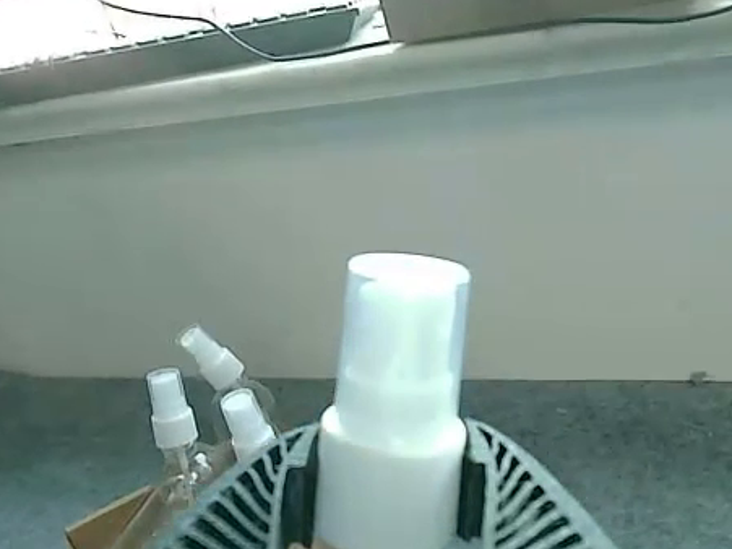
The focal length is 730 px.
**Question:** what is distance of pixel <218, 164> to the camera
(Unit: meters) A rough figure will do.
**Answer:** 0.56 meters

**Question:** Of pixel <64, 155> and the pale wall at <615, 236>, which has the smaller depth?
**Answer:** The pale wall at <615, 236>

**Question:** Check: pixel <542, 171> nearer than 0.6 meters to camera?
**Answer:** Yes

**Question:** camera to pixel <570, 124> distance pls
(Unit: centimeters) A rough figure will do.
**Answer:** 46 centimeters

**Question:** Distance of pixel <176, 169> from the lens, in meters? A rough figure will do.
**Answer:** 0.58 meters

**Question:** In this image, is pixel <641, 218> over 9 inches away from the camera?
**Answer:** Yes

